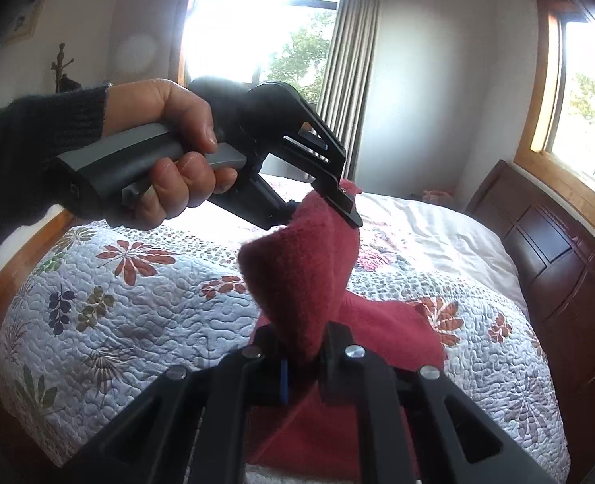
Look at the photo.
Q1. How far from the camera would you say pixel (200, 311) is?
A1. 0.34 meters

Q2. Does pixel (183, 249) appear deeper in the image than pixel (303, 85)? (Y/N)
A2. N

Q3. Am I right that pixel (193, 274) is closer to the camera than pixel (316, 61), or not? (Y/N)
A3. Y

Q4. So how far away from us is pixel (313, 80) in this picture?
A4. 1.57 meters

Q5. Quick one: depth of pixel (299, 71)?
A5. 1.54 meters

